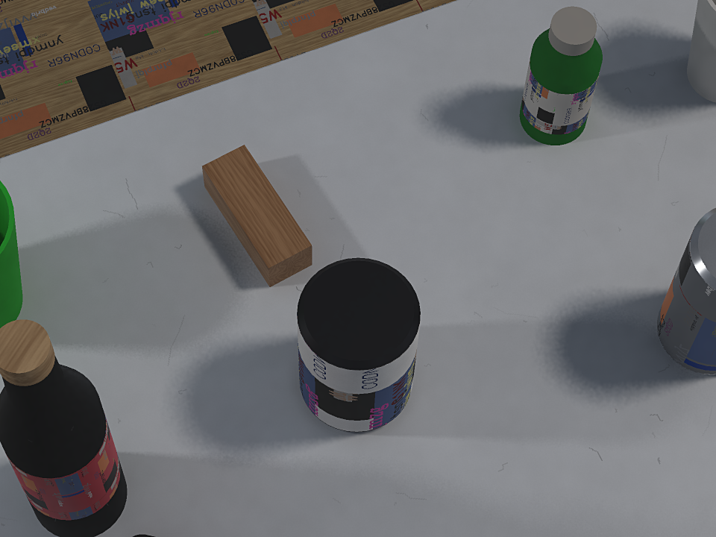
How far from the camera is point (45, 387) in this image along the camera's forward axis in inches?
34.66

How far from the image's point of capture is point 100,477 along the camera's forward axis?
98.5cm

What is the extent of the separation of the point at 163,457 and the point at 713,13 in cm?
46.3

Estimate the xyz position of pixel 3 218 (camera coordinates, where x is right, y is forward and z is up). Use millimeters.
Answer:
(-224, 1067, 31)

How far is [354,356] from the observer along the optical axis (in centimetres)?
99.3

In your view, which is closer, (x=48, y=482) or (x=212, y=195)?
(x=48, y=482)

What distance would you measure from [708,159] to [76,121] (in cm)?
121.2

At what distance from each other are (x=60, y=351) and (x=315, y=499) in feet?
0.645

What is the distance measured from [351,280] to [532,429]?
170 millimetres

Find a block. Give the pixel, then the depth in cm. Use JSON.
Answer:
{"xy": [257, 215], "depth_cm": 112.6}

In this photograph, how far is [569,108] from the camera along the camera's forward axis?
45.04 inches

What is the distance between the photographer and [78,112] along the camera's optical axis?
2.228 m

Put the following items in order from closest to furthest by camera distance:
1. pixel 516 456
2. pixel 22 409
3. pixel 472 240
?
pixel 22 409
pixel 516 456
pixel 472 240

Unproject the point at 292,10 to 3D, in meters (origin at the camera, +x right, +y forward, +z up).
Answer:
(-0.089, 2.307, 0.353)

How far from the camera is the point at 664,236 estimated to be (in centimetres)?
115.7

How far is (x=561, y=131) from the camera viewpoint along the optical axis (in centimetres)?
117.1

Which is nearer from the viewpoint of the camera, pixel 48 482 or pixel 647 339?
pixel 48 482

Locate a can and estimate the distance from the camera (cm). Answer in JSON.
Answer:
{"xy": [357, 343], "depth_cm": 99.7}

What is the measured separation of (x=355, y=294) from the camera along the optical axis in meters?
1.011
